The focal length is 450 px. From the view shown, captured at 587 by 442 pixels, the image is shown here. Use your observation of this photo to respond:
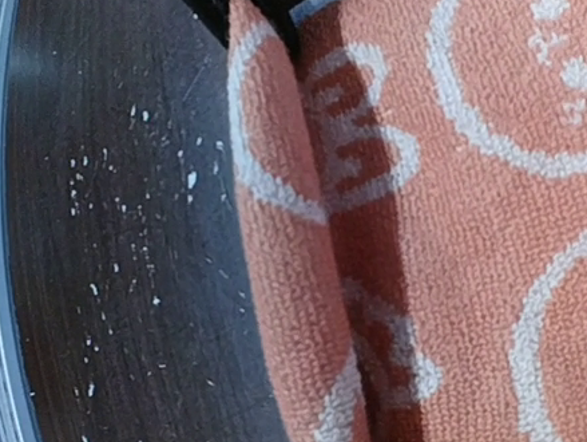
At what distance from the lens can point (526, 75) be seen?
2.92 inches

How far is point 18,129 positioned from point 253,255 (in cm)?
25.4

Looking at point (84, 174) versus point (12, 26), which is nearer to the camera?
point (84, 174)

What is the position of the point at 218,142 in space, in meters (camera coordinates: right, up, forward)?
(-0.023, 0.024, 0.138)

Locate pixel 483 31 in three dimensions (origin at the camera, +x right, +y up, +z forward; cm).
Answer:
(3.7, 3.8, 7.9)

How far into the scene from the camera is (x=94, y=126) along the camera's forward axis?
0.189m

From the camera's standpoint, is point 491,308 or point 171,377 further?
point 171,377

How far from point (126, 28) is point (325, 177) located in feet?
0.457

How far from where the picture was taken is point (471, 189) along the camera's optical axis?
0.261ft

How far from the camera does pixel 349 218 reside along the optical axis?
3.69 inches

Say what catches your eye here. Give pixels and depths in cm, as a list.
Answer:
- orange towel (550,269): 6.9 cm

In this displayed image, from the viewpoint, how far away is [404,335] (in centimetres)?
8.3

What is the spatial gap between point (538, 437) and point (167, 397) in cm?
12.4

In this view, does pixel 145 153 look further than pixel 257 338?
Yes

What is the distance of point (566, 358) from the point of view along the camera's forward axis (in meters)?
0.065

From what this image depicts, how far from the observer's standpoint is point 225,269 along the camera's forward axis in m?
0.133

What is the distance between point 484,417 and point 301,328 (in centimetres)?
3.7

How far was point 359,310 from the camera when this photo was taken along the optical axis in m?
0.089
